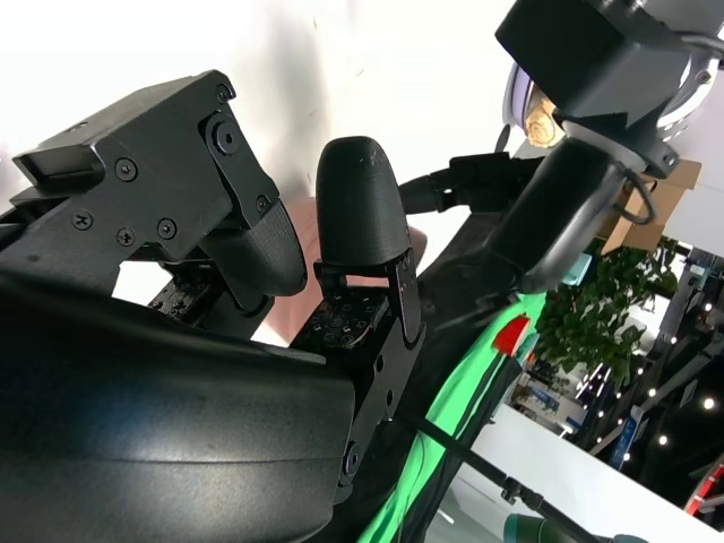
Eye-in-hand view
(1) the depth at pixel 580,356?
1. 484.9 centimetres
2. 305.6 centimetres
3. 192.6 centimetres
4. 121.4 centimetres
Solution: 2. 305.6 centimetres
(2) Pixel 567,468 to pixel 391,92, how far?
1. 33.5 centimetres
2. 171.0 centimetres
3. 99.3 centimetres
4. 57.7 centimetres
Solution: 2. 171.0 centimetres
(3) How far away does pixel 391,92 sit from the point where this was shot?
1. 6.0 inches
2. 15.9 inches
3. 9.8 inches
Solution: 2. 15.9 inches
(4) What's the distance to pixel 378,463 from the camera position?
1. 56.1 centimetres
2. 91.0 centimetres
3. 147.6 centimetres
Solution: 2. 91.0 centimetres
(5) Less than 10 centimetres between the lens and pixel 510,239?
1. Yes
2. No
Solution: 2. No
